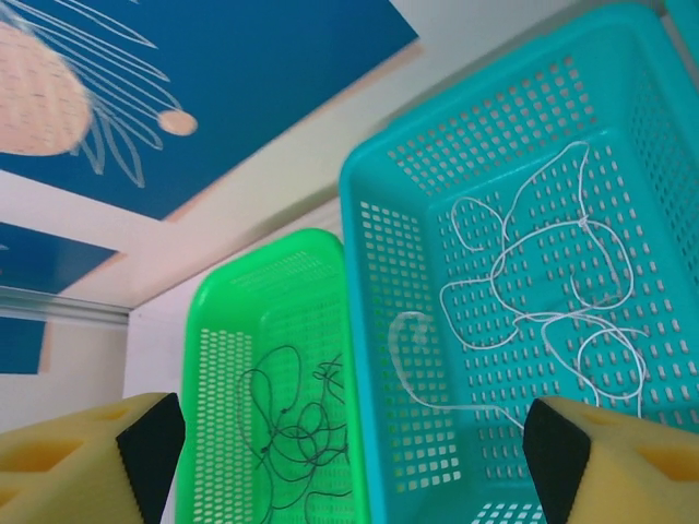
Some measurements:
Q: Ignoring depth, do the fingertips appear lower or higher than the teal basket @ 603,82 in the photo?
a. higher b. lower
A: b. lower
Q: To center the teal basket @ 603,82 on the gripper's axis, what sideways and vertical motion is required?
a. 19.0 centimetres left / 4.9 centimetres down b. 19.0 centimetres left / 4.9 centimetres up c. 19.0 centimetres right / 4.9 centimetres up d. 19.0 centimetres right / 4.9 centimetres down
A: c. 19.0 centimetres right / 4.9 centimetres up
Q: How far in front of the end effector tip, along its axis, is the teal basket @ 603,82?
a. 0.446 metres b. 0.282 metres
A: b. 0.282 metres
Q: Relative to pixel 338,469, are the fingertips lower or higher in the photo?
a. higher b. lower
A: a. higher
